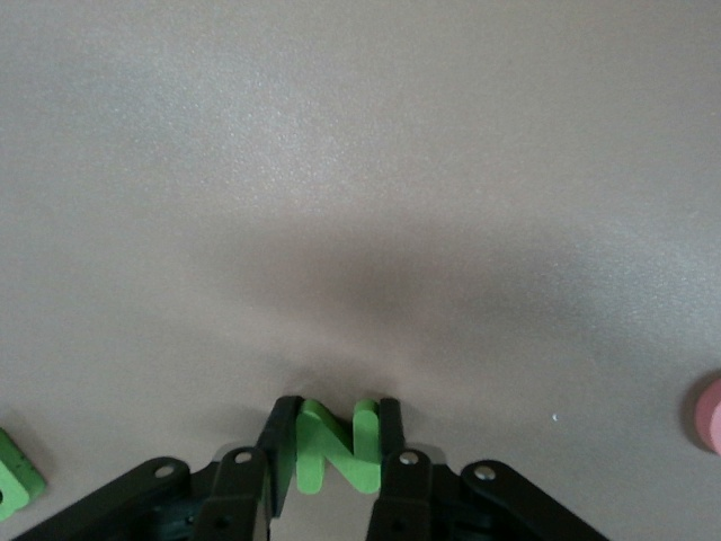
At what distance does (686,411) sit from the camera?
0.154 m

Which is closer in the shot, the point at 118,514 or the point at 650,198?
the point at 118,514

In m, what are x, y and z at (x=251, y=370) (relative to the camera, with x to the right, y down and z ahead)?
(-0.040, 0.034, 0.156)

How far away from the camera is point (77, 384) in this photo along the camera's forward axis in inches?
6.27

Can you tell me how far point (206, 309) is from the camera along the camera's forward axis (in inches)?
6.05

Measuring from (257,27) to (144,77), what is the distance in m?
0.041

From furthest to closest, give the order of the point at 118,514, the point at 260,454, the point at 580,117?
the point at 580,117, the point at 260,454, the point at 118,514

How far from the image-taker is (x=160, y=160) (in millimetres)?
146

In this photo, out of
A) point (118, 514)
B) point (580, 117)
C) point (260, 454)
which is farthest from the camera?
point (580, 117)

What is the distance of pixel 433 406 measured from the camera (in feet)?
0.514

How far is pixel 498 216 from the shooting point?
146mm

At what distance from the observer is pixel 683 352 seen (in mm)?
151

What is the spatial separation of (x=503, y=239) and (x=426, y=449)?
0.080m

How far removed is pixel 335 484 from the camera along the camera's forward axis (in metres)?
0.162

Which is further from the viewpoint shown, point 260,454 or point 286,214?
point 286,214

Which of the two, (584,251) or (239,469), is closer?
(239,469)

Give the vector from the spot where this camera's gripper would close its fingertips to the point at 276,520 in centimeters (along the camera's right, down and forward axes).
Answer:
(-2.3, 3.1, 0.1)

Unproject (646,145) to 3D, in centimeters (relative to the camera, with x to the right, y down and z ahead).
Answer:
(9.2, -4.2, 14.1)

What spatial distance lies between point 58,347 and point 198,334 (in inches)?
2.08

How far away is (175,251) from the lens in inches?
5.94

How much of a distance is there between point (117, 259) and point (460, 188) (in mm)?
121

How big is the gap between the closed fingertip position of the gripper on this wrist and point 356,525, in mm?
34

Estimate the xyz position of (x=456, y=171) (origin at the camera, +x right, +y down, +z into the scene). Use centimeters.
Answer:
(3.1, -3.4, 14.4)

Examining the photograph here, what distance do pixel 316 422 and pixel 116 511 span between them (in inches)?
2.65

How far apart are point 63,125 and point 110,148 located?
1.7 centimetres

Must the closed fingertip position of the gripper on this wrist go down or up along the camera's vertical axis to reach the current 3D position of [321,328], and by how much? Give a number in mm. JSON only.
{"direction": "up", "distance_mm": 44}

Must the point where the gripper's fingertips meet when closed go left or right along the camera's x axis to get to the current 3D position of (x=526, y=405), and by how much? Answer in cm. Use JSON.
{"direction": "right", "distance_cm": 6.8}
